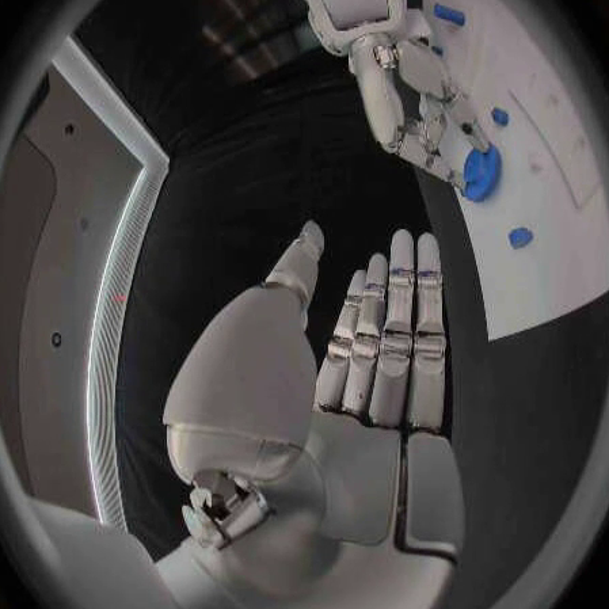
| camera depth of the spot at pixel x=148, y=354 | 77 cm. |
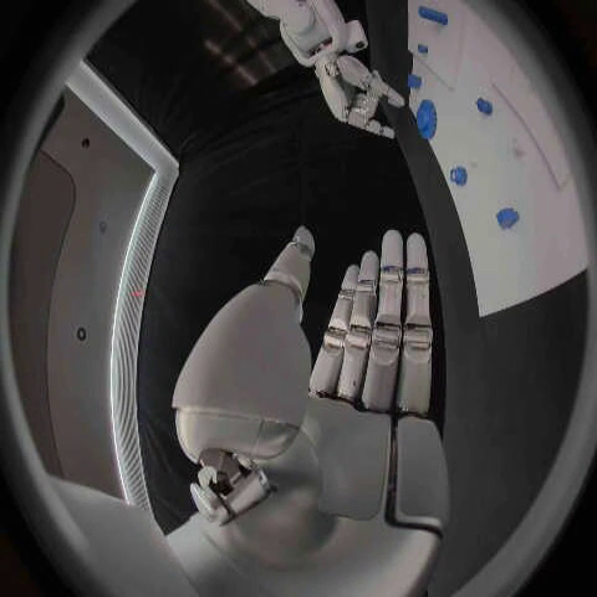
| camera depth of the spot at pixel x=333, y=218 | 72 cm. |
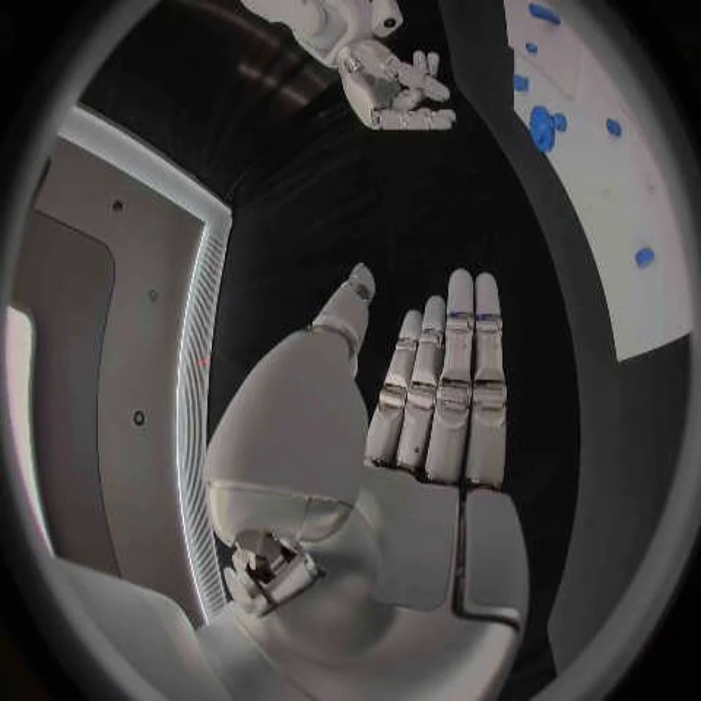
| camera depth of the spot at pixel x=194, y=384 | 103 cm. |
